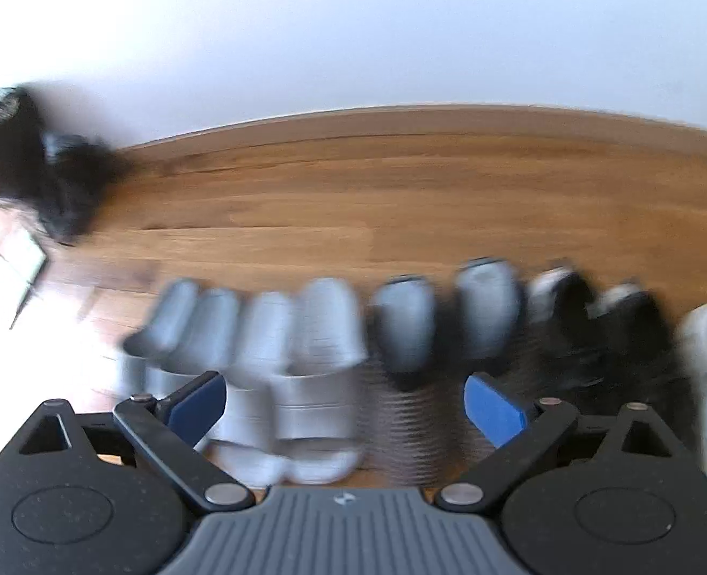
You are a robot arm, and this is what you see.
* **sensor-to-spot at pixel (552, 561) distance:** 4.1 centimetres
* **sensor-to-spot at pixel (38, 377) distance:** 62.6 centimetres
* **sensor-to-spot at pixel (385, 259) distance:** 50.9 centimetres
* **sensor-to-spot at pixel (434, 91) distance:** 48.6 centimetres
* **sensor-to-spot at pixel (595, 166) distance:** 47.6 centimetres
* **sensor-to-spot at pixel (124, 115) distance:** 60.3 centimetres
